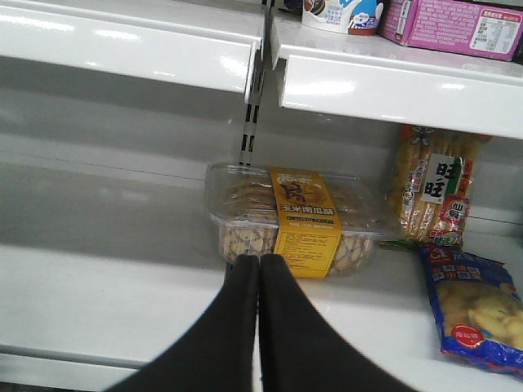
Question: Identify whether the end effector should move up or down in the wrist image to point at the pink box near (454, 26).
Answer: Up

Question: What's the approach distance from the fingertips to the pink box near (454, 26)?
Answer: 8.5 inches

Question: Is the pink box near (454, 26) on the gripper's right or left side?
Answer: Right

